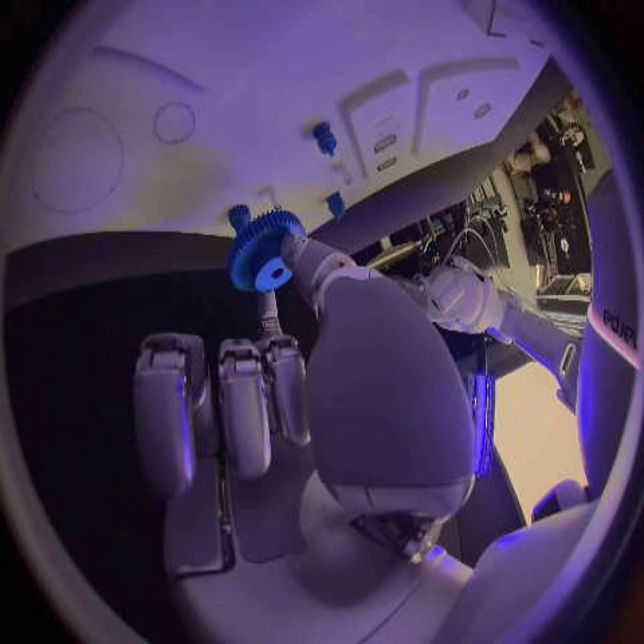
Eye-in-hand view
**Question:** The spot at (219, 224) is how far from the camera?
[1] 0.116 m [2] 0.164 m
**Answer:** 2

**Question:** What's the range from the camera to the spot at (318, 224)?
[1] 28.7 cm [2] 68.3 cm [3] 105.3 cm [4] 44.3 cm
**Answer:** 1

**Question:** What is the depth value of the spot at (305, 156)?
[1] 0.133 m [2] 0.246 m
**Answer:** 1

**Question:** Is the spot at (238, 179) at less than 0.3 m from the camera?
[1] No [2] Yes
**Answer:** 2

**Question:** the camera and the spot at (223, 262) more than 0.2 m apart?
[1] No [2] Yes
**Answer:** 2

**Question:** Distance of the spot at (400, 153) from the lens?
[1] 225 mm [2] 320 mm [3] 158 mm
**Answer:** 3

